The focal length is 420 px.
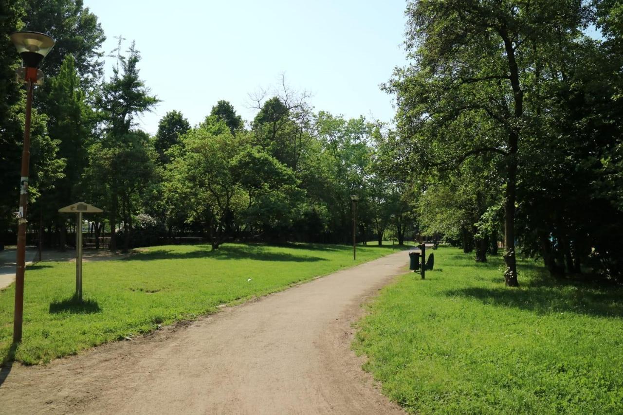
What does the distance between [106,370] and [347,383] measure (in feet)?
10.7

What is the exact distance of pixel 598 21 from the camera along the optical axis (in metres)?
12.9

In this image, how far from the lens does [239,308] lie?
9984 mm

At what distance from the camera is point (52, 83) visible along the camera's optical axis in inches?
1289

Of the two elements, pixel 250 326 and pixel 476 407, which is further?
pixel 250 326

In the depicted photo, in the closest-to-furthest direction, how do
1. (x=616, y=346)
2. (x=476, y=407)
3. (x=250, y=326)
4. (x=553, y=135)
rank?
(x=476, y=407), (x=616, y=346), (x=250, y=326), (x=553, y=135)

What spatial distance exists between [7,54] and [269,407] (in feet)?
66.4

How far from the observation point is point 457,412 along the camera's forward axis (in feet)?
13.7

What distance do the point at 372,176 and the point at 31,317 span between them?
47.7 meters

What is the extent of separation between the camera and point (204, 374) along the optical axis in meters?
5.46

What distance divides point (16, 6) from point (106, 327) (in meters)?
18.0

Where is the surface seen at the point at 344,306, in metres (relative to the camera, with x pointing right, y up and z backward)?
(0.82, -2.44, -10.34)

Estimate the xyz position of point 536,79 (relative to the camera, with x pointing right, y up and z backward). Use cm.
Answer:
(741, 424, -1390)

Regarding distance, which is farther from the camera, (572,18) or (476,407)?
(572,18)

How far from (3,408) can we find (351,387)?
3.80 meters

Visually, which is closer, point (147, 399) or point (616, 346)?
point (147, 399)

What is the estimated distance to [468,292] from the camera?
1183cm

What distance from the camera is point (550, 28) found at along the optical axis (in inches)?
486

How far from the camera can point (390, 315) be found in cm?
879

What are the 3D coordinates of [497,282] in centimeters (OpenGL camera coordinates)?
(637, -259, -1445)

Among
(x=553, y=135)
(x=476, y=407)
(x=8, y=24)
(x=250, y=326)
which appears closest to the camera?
(x=476, y=407)

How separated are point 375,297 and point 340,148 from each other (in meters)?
46.9

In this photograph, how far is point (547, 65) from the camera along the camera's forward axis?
13938 millimetres
